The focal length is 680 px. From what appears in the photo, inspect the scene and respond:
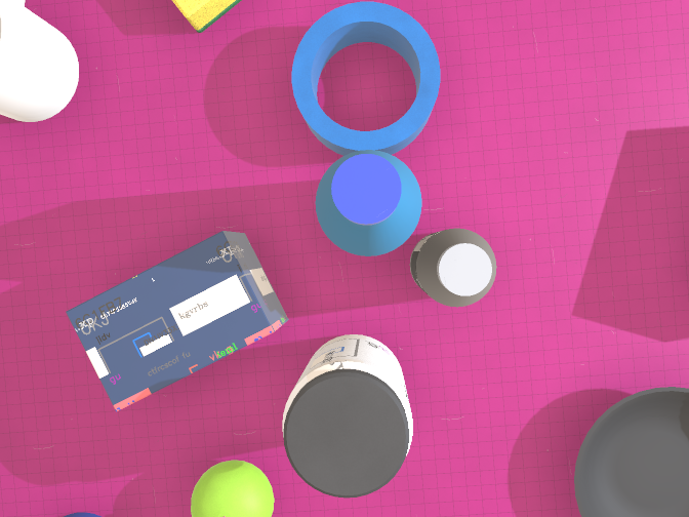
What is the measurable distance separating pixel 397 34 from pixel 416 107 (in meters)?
0.055

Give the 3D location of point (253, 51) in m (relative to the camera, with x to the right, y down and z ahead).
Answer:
(-0.070, -0.159, 0.525)

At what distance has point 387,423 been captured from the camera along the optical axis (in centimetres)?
37.4

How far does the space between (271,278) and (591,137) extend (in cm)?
26.5

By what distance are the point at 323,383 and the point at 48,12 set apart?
37.3 cm

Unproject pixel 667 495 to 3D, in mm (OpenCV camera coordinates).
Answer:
(242, 178, 512)

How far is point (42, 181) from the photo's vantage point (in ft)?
1.750

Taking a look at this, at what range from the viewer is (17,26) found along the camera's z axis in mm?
441

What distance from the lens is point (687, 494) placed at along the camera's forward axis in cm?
51.1

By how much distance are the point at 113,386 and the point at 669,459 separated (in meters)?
0.406

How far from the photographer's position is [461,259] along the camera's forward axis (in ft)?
1.271

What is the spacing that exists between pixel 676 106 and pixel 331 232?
0.306 meters

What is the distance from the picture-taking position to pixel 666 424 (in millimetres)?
511

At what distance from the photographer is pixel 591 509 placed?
1.633ft

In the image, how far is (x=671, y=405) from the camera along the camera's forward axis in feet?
1.646

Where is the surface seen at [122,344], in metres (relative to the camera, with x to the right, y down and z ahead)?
(-0.147, 0.057, 0.452)

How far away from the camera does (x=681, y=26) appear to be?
51.0cm
